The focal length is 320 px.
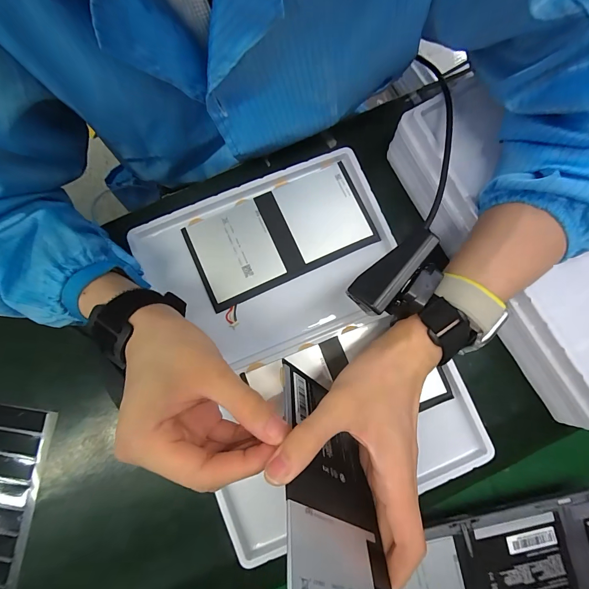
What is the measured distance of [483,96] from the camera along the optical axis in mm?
286

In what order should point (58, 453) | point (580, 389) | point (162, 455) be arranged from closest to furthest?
1. point (162, 455)
2. point (580, 389)
3. point (58, 453)

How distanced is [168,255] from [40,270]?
0.104 meters

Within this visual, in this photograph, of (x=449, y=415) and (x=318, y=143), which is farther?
(x=318, y=143)

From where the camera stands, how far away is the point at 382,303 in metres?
0.222

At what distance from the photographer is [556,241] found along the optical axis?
226 millimetres

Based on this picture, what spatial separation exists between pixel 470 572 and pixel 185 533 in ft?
0.843

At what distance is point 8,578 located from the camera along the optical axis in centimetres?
28.9

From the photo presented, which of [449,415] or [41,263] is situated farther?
[449,415]

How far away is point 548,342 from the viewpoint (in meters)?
0.272

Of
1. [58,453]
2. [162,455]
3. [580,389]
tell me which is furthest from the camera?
[58,453]

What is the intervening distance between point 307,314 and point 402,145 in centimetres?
19.0

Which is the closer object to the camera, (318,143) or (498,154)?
(498,154)

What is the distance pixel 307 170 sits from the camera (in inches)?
13.03

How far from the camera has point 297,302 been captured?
0.309 meters

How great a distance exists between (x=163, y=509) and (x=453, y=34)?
18.32 inches

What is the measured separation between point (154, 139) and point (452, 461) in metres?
0.404

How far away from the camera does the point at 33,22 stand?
0.191 m

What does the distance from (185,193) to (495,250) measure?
302 mm

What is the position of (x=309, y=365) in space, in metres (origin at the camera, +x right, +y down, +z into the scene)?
(0.014, 0.066, 0.298)

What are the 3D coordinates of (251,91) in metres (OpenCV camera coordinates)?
(-0.035, -0.165, 0.263)

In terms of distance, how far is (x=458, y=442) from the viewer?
11.54 inches

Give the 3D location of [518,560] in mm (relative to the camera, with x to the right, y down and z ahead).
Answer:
(197, 234, 277)
